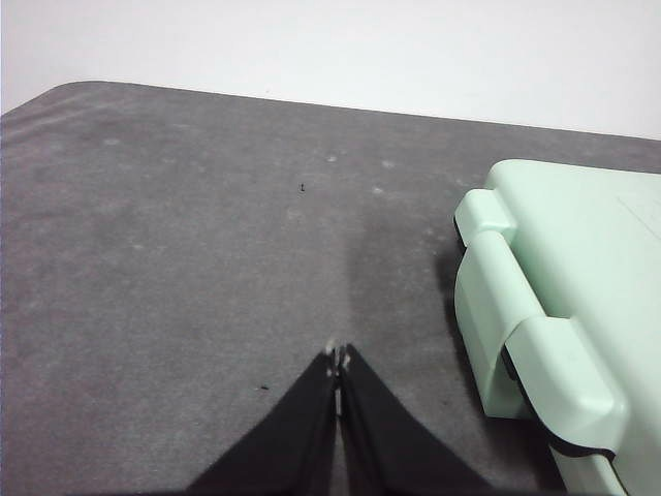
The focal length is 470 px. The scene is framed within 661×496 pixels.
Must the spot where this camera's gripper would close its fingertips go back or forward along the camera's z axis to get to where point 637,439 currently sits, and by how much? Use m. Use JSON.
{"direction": "forward", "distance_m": 0.039}

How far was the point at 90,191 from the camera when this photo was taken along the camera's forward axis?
410 mm

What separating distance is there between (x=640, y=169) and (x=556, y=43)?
20.4cm

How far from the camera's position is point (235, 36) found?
2.091 feet

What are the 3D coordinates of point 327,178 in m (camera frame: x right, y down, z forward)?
(-0.011, -0.073, 0.483)

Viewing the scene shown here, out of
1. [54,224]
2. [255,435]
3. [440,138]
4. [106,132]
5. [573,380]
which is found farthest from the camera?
[440,138]

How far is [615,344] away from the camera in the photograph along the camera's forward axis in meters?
0.185

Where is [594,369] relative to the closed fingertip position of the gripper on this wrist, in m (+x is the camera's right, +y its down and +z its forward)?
(0.097, 0.017, 0.058)

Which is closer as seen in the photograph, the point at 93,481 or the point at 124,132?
the point at 93,481

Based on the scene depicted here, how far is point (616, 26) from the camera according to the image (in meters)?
0.631

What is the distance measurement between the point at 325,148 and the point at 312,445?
1.621 ft

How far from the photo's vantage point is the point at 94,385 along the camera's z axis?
24.6cm

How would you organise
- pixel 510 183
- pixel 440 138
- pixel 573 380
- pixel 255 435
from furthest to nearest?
pixel 440 138 > pixel 510 183 > pixel 573 380 > pixel 255 435

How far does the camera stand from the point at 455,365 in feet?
0.931

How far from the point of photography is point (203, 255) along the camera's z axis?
34.9cm

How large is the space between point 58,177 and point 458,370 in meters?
0.380

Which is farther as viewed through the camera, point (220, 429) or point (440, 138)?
point (440, 138)

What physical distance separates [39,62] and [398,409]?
0.765 m

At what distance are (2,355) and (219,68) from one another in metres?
0.511

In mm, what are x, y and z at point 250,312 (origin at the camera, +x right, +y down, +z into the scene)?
(-57, 42, 303)

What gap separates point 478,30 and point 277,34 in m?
0.271

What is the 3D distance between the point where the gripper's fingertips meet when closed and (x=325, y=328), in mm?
177

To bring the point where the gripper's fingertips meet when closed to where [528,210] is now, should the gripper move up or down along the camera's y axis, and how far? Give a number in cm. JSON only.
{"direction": "up", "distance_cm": 5.2}

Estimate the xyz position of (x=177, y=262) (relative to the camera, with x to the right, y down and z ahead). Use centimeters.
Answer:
(-11.6, 1.0, 33.8)

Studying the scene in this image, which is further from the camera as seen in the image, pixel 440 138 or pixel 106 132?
pixel 440 138

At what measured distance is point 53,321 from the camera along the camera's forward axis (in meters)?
0.279

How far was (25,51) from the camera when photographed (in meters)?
0.644
